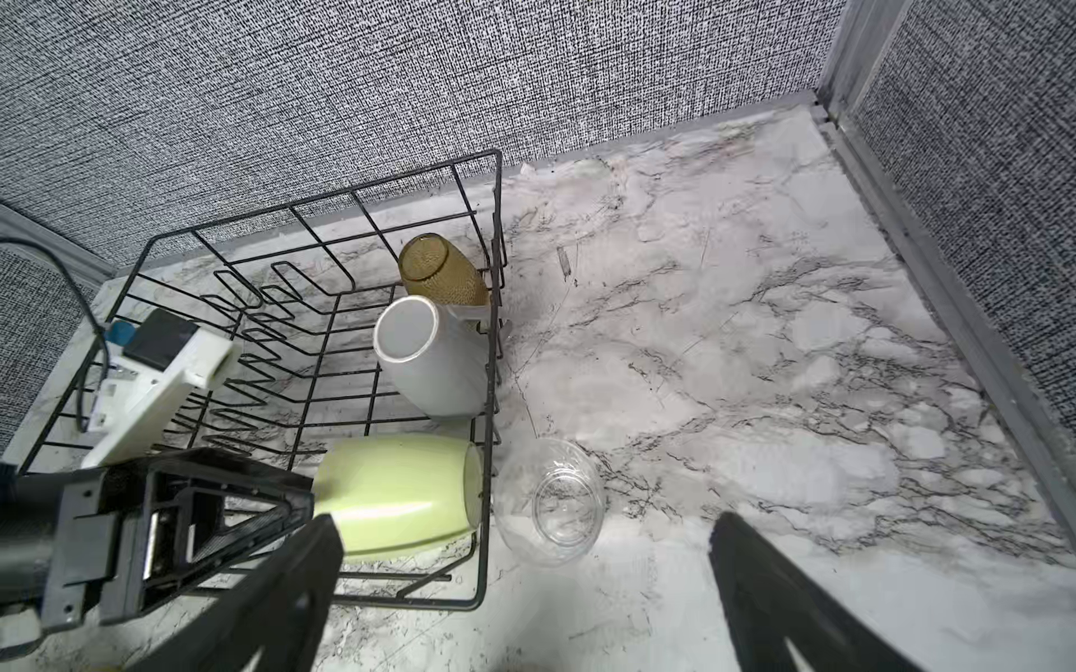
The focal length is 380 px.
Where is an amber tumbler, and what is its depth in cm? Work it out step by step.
Pixel: (439, 274)
Opposite edges: (398, 267), (476, 270)
Size in the image = √((476 − 398)² + (270 − 267)²) = 78 px
Physical size ≈ 7.0 cm
Depth = focal length × physical size ÷ size in the image = 380 × 7.0 ÷ 78 = 34.1 cm
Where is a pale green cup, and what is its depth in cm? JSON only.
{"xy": [398, 486], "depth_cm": 25.2}
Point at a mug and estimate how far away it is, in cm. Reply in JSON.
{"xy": [431, 351], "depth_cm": 26.2}
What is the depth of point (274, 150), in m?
0.53
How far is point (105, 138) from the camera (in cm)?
51.1
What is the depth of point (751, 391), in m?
0.31
